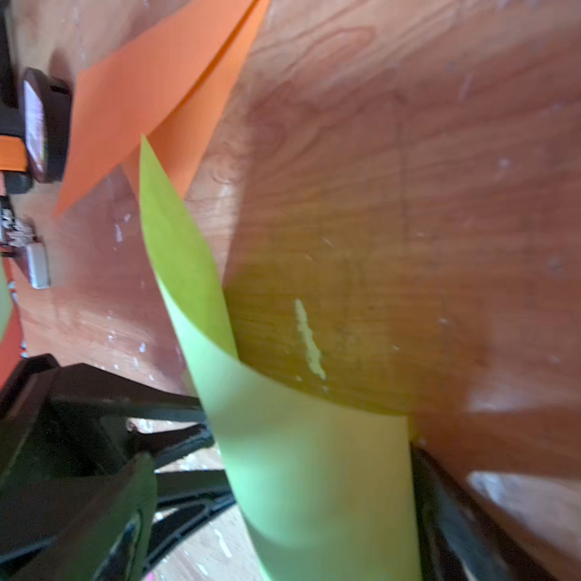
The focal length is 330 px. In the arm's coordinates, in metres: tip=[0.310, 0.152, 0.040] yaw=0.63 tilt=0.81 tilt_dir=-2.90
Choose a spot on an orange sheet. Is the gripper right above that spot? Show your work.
Orange sheet: pixel (188, 49)
Going straight down, the gripper lands at: (338, 427)
Offset right in the picture ≈ -0.084 m
Offset up in the picture ≈ 0.137 m
Picture right, in the arm's axes = (cos(yaw), sin(yaw)) = (cos(0.63), sin(0.63)) = (0.808, 0.589)
Picture up, in the arm's axes = (-sin(yaw), cos(yaw)) = (-0.589, 0.808)
Move = offset right · picture right + offset up · picture up = -0.084 · (0.808, 0.589) + 0.137 · (-0.589, 0.808) = (-0.149, 0.061) m
New position = tip + move = (0.310, 0.152) + (-0.149, 0.061) = (0.161, 0.213) m
Distance to move = √((-0.149)² + 0.061²) = 0.161 m
Lined up (within 0.02 m)? 0.161 ≥ 0.02, so no
